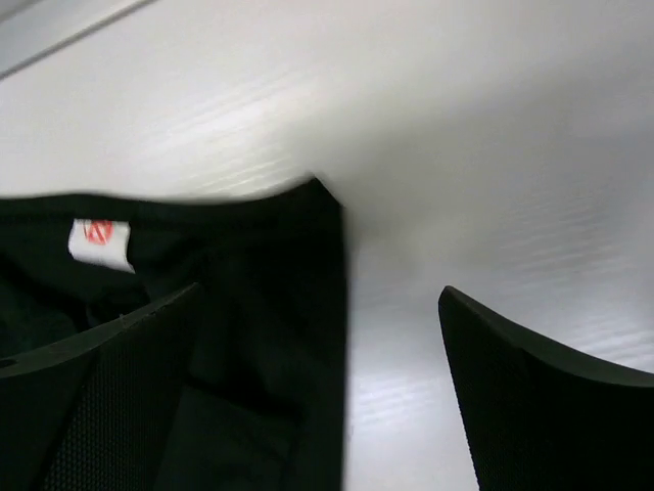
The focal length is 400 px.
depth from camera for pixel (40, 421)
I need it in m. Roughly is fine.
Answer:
In this image, the depth of pixel (40, 421) is roughly 0.07 m.
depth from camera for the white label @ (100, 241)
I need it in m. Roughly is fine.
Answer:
In this image, the depth of the white label @ (100, 241) is roughly 0.19 m.
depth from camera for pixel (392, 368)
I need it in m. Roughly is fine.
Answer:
In this image, the depth of pixel (392, 368) is roughly 0.18 m.
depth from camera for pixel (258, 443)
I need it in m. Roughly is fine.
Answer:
In this image, the depth of pixel (258, 443) is roughly 0.20 m.
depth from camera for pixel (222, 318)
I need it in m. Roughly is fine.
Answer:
In this image, the depth of pixel (222, 318) is roughly 0.19 m.
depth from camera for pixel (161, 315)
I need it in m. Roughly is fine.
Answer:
In this image, the depth of pixel (161, 315) is roughly 0.11 m.
